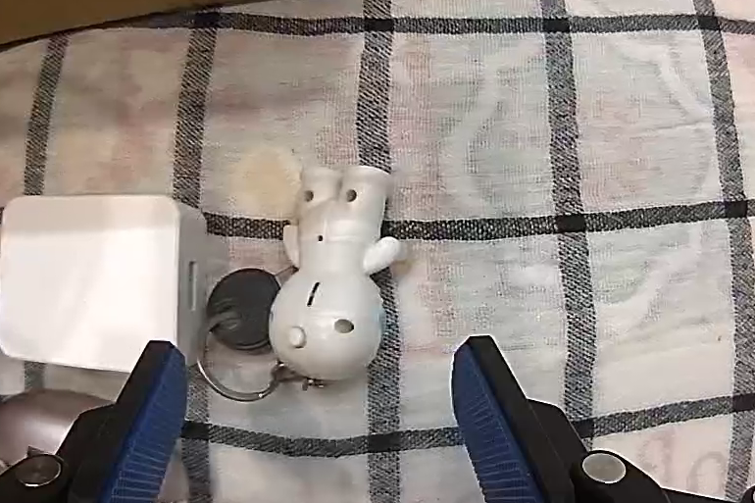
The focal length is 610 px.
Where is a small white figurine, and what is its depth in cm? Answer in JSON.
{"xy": [326, 316], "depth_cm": 13.0}
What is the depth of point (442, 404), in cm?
14.7
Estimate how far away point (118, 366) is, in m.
0.138
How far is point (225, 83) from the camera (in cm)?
16.9
